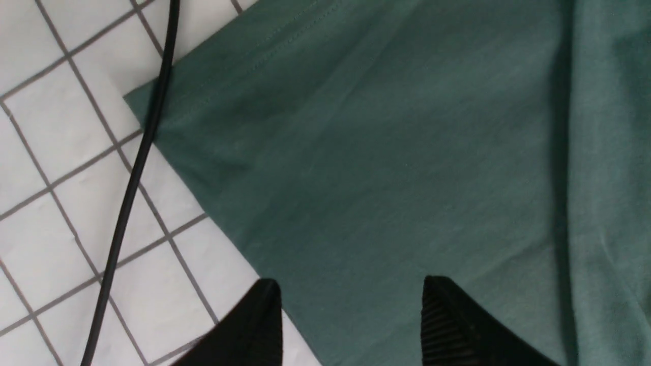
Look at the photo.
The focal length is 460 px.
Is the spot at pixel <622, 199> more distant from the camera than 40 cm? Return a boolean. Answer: False
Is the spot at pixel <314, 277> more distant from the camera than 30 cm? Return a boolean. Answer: False
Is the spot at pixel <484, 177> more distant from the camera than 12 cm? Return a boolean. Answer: True
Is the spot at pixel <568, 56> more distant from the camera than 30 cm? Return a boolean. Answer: False
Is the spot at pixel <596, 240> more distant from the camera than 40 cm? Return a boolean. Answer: False
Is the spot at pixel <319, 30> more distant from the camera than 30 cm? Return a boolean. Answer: False
